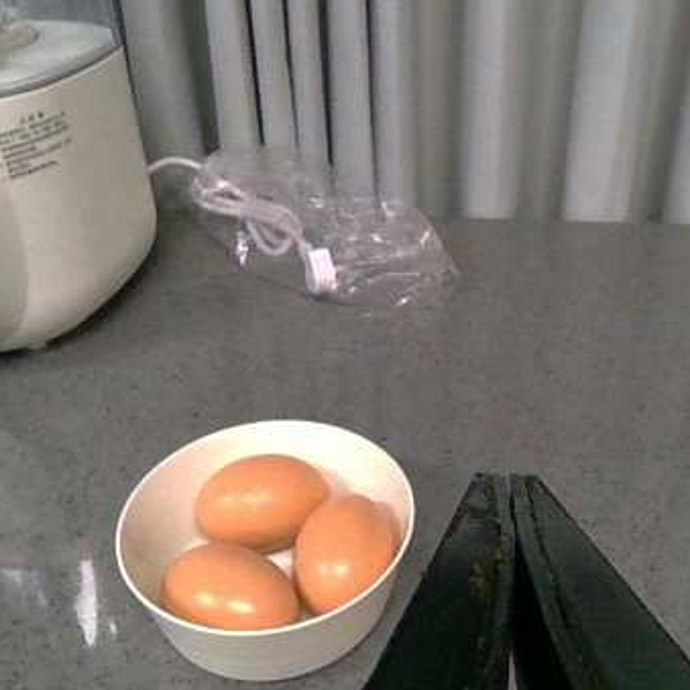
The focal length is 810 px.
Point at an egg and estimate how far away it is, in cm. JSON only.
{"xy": [259, 499], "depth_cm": 34.7}
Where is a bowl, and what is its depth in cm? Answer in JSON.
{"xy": [155, 528], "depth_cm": 34.0}
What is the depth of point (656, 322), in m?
0.554
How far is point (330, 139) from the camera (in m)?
0.701
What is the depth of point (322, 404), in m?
0.472
